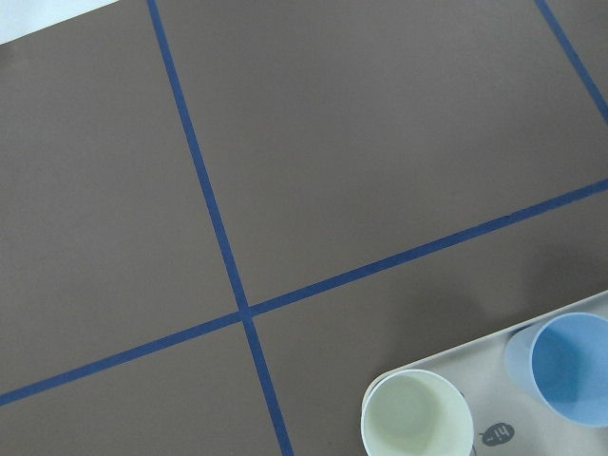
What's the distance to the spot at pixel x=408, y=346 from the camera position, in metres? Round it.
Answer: I'd say 0.40 m.
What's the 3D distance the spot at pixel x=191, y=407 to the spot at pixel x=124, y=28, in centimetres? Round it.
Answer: That's roughly 42 cm.
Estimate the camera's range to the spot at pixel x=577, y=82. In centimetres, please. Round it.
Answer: Estimated at 44 cm.
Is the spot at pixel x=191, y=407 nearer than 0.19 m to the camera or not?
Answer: No.
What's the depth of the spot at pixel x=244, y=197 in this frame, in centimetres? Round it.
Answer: It's roughly 45 cm from the lens.
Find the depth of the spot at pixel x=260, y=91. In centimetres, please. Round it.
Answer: About 47 cm from the camera.
